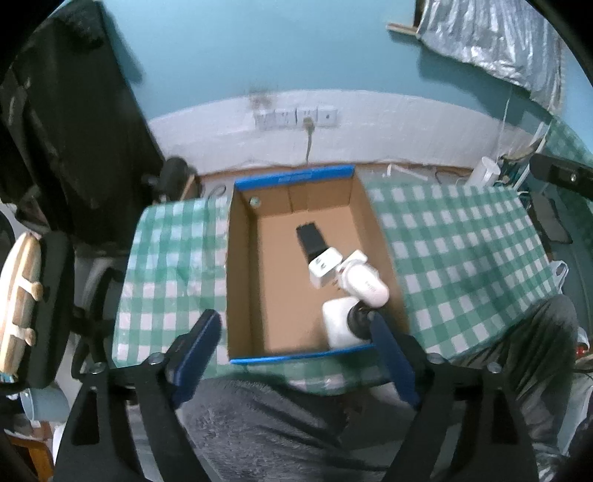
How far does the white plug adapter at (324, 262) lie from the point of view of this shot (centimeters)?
35.4
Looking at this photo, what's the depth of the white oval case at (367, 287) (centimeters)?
30.0
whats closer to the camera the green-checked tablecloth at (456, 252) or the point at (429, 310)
point at (429, 310)
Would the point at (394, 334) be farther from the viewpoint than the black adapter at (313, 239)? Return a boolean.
False
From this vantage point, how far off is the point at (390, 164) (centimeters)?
103.3
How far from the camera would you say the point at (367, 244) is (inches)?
15.3
